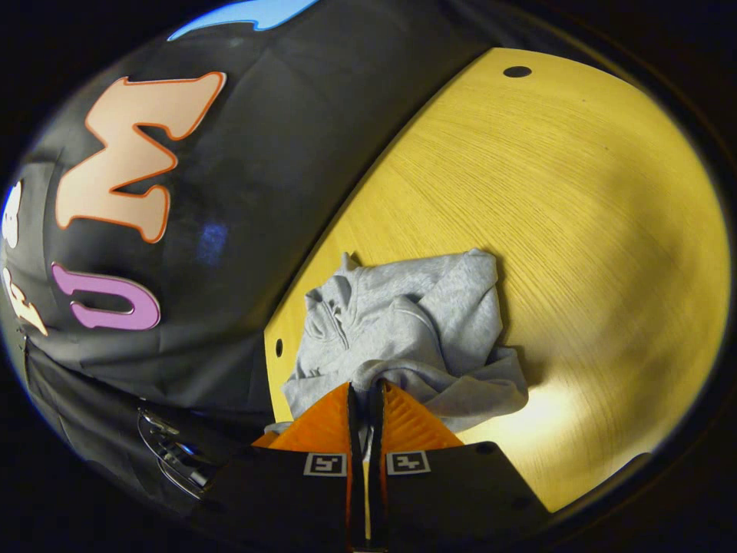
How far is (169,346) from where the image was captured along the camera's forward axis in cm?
49.6

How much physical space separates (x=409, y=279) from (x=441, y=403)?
0.522 ft

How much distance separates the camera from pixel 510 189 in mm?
210

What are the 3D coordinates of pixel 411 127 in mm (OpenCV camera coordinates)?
(77, -304, 362)

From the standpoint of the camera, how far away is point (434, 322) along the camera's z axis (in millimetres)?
205

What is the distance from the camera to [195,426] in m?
0.672

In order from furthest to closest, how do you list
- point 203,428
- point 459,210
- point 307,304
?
point 203,428
point 307,304
point 459,210

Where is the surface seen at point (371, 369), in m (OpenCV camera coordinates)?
(0.002, 0.065, 0.141)

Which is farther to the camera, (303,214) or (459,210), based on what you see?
(303,214)

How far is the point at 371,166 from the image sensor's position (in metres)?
0.426

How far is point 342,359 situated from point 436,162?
0.341m

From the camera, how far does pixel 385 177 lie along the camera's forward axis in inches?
15.26

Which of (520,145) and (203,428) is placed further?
(203,428)

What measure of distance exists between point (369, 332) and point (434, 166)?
26.7 cm

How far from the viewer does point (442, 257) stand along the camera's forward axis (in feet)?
0.823

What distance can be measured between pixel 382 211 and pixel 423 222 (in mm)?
93

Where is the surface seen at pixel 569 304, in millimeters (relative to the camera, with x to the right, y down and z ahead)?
(161, 24, 148)

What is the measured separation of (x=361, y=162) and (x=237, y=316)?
0.494m

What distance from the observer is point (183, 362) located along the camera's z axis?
1.796ft

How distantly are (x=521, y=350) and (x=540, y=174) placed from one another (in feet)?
0.629

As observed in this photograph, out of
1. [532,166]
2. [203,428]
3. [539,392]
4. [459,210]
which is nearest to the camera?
[539,392]

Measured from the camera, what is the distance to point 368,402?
0.123 m

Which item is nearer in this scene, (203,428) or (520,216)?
(520,216)
